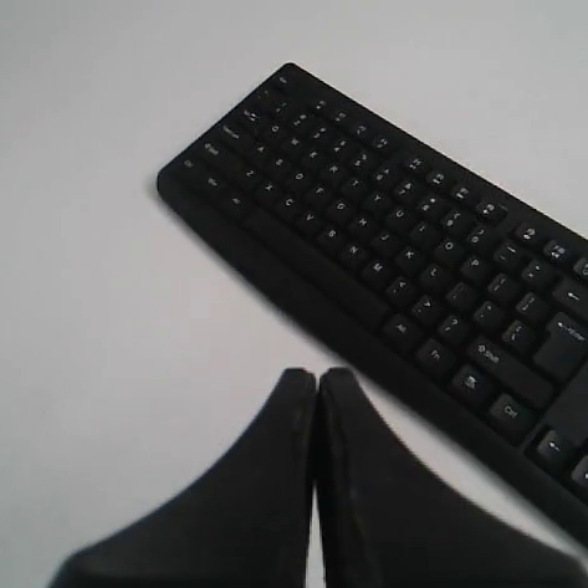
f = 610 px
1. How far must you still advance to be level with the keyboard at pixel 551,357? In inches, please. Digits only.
7.6
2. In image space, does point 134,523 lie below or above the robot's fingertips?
below
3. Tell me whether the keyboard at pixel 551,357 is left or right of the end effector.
right
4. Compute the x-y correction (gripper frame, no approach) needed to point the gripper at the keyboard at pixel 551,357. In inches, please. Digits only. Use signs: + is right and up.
5.2, -3.3
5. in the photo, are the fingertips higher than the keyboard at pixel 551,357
no
